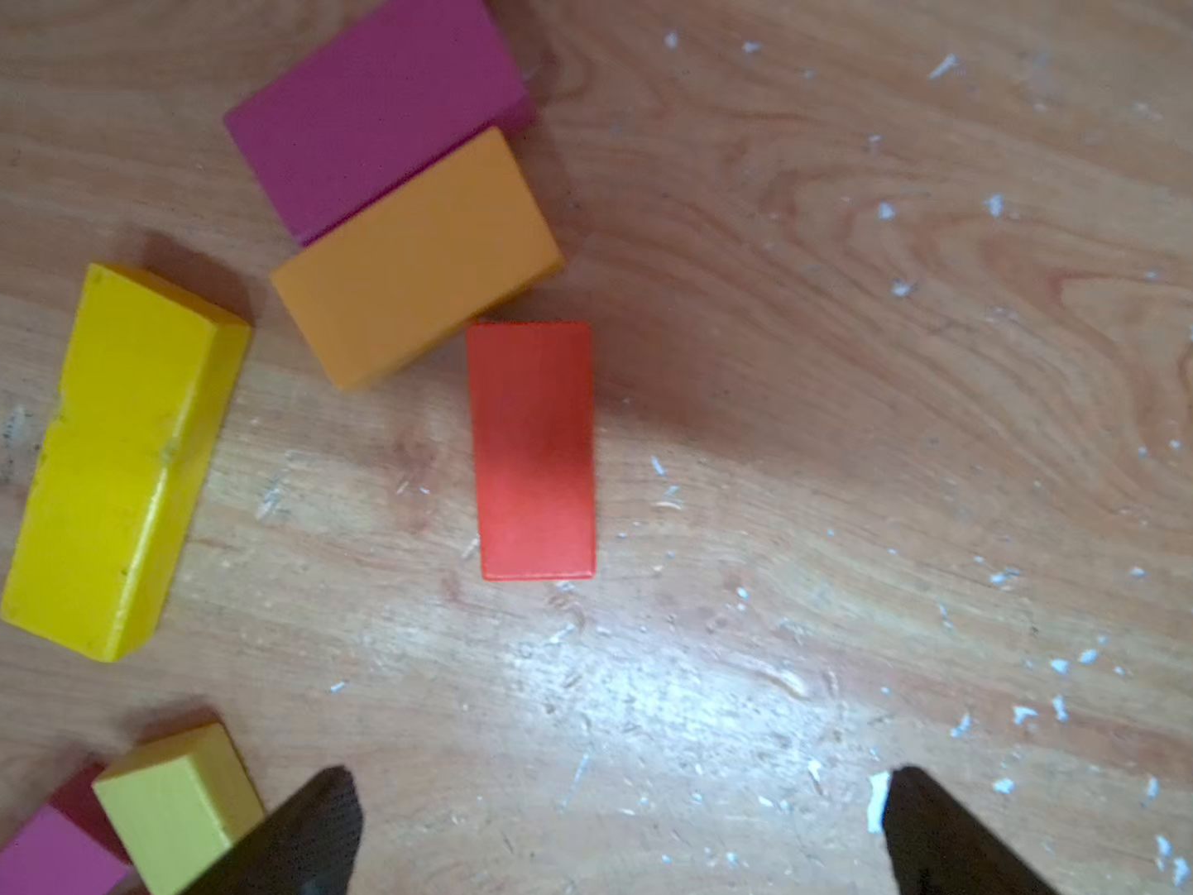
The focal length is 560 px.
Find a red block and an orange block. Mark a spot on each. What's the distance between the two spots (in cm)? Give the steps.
Red block: at (533, 450), depth: about 13.3 cm
Orange block: at (415, 257), depth: about 12.4 cm
Offset in the image plane: about 4.7 cm
Depth offset = 13.3 - 12.4 = 0.9 cm
Total distance = sqrt(offset in the image plane^2 + depth offset^2) = sqrt(4.7^2 + 0.9^2) = 4.8 cm
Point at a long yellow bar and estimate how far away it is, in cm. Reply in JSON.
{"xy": [118, 462], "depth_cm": 13.3}
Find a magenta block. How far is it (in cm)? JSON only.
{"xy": [374, 111], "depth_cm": 11.8}
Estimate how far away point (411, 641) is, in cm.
15.7
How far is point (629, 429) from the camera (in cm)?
14.6
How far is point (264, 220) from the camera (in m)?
0.135
